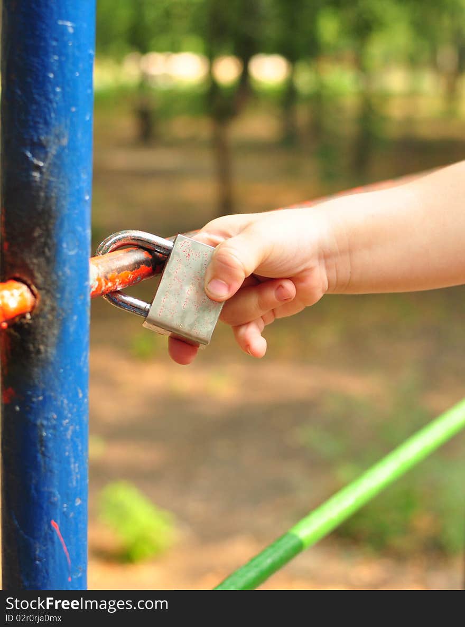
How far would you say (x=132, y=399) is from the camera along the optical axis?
566 cm

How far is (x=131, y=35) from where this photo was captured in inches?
401

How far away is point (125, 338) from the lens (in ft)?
22.2

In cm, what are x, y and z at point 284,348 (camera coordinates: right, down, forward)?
(42, 29, 646)

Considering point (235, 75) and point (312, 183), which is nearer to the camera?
point (235, 75)

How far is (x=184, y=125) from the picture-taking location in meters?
17.5

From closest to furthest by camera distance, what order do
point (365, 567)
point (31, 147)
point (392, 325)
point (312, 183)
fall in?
point (31, 147)
point (365, 567)
point (392, 325)
point (312, 183)

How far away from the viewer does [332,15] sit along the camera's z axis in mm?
7930

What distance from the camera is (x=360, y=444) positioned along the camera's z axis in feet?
15.3

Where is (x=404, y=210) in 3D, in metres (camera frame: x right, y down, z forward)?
(0.21, -0.12, 0.95)

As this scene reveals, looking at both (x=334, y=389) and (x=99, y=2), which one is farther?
(x=99, y=2)

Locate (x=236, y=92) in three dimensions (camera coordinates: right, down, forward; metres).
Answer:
(0.04, -2.31, 8.27)

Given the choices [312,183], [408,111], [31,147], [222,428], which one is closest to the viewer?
[31,147]

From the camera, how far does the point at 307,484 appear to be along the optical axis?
14.6ft

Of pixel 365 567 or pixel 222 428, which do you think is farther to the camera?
pixel 222 428

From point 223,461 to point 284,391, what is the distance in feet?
3.52

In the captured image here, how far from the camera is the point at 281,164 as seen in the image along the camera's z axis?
13680 millimetres

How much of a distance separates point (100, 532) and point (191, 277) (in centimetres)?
364

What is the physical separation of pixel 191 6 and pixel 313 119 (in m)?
3.22

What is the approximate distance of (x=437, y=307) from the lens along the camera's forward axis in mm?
7477

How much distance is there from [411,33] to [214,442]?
830 centimetres

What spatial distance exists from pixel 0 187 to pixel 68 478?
0.25 meters

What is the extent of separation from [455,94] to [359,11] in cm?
1463
